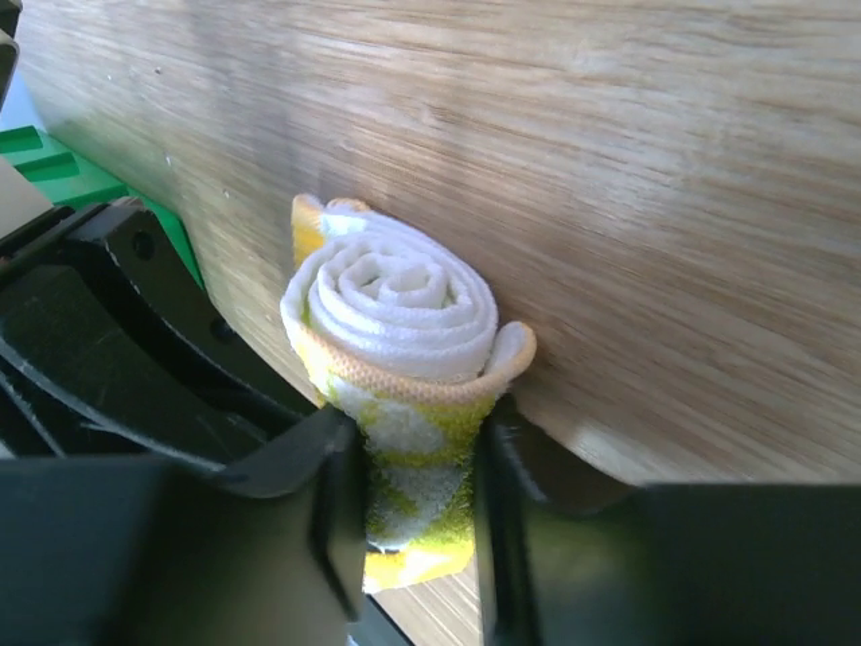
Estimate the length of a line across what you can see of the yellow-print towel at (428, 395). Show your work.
Physical size ≈ 8.9 cm
Edge pixels: (372, 210), (471, 533)
Size in pixels = √((471 − 372)² + (533 − 210)²) = 338 px
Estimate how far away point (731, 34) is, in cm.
7.2
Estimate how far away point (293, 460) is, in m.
0.083
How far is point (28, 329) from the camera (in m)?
0.112
